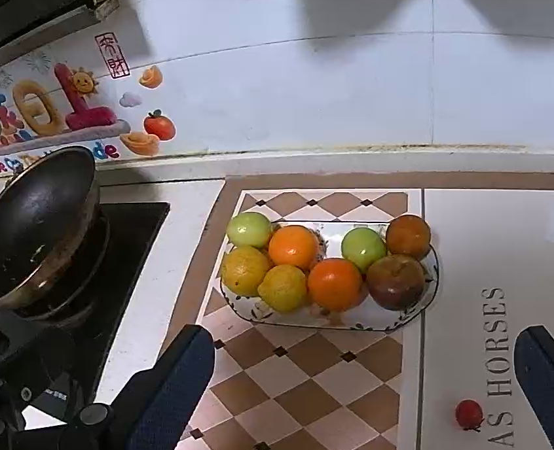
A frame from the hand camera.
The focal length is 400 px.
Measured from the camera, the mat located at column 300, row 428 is forty centimetres away.
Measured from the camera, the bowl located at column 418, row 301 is forty-four centimetres away.
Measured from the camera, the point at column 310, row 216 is fifty-nine centimetres away.
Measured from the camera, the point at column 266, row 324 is fifty centimetres away.
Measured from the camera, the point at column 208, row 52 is fifty-three centimetres away.
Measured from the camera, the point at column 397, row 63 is forty-eight centimetres away.
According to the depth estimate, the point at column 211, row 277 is fifty-seven centimetres from the camera.
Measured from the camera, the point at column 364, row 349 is forty-four centimetres away.
